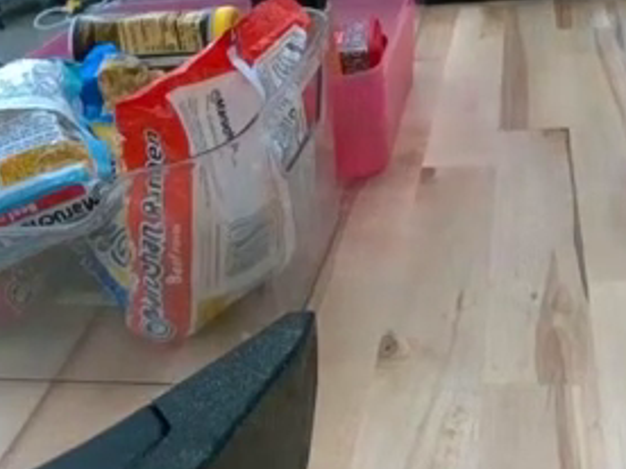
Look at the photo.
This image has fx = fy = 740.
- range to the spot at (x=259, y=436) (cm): 8.1
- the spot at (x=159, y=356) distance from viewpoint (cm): 33.1
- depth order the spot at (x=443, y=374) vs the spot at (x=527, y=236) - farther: spot at (x=527, y=236)
